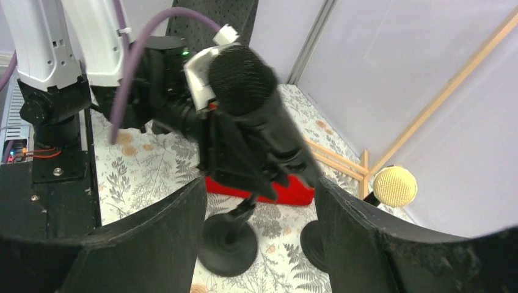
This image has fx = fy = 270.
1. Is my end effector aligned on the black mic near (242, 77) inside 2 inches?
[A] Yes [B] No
A
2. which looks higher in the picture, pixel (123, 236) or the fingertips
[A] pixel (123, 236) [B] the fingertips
B
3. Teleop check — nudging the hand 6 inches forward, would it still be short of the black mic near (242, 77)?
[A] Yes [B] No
B
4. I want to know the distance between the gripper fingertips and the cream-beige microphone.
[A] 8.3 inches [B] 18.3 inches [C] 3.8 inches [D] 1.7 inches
A
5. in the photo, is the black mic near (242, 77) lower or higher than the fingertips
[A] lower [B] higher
B
